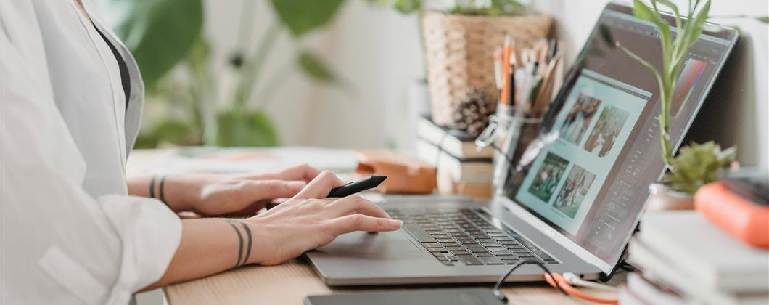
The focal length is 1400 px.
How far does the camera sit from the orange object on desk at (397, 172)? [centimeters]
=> The depth is 177.4 cm.
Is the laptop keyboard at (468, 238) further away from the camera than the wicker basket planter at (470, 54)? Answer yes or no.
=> no
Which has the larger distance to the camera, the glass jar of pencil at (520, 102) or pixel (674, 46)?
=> That's the glass jar of pencil at (520, 102).
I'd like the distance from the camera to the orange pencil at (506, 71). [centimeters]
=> It's roughly 174.2 cm from the lens.
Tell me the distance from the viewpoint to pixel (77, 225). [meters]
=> 1.335 m.
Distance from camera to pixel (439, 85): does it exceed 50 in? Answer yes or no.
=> yes
